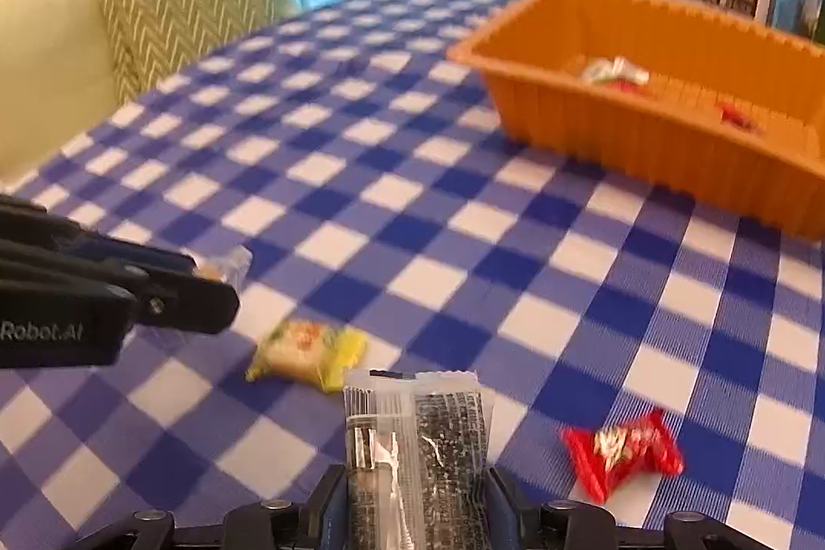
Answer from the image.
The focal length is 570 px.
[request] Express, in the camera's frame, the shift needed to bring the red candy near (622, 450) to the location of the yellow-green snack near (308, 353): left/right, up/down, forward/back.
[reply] 10.9 cm left / 3.1 cm up / 4.1 cm forward.
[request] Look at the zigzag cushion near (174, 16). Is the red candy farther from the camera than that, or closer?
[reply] Closer.
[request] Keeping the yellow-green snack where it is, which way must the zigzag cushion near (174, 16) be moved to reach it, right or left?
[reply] Right.
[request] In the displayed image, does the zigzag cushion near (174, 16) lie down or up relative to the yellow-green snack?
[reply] Up.
